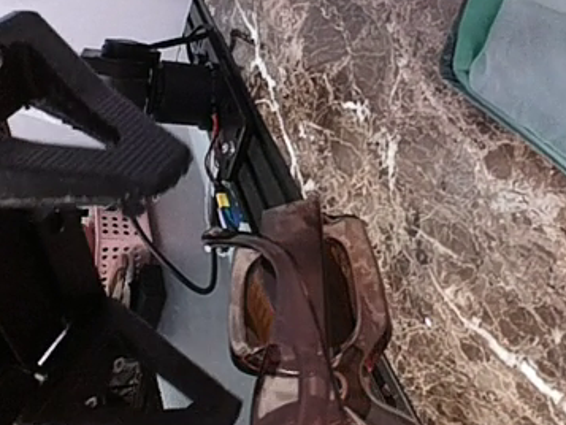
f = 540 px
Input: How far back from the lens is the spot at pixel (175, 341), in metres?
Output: 0.678 metres.
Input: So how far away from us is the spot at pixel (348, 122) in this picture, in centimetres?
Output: 32.9 centimetres.
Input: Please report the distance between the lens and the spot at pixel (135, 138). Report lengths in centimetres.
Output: 11.0 centimetres.
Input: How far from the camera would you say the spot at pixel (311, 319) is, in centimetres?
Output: 10.6 centimetres.
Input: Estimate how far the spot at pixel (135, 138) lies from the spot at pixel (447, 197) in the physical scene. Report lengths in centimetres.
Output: 17.5 centimetres.
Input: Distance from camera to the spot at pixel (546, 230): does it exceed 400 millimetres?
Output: No.
